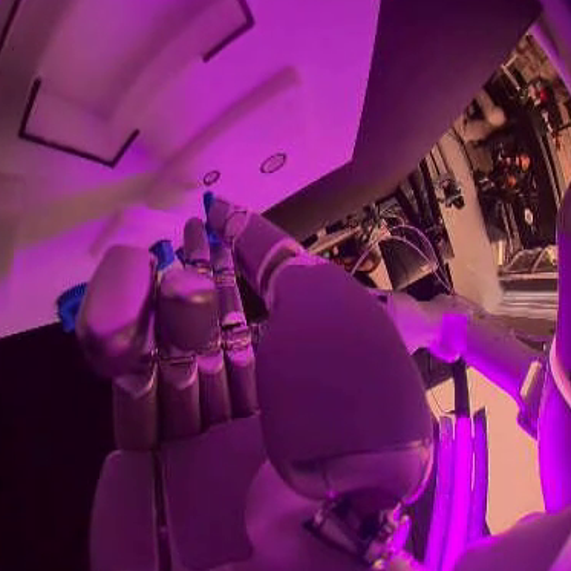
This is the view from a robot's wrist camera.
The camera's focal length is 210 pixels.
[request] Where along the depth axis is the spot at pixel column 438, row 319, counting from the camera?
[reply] Around 38.8 cm.
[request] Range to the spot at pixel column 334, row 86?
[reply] Around 10.7 cm.
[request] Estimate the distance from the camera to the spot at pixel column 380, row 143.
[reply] Around 21.9 cm.
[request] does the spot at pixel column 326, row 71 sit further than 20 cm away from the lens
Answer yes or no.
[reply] No.
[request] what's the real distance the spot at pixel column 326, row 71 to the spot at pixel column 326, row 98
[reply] Around 2.2 cm.
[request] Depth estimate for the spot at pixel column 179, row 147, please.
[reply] Around 9.1 cm.
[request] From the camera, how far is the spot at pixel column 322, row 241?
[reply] Around 151.2 cm.
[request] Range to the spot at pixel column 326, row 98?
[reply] Around 11.5 cm.
